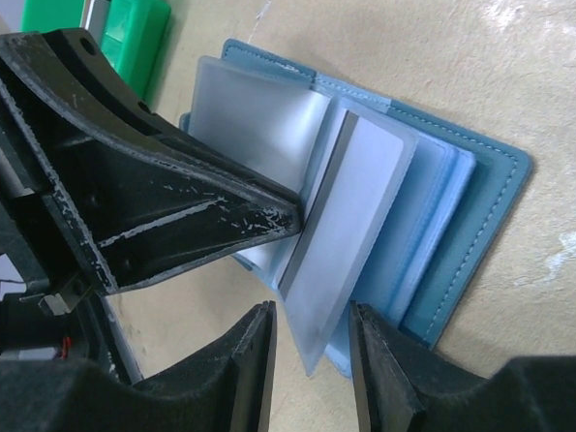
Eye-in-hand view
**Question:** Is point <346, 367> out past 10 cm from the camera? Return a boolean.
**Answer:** True

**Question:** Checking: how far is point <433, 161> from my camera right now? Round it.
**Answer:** About 13 cm.

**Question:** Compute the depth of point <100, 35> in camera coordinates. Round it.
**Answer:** Approximately 33 cm.

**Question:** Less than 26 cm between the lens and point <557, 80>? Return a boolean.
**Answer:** True

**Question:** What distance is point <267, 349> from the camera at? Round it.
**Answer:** Close to 12 cm.

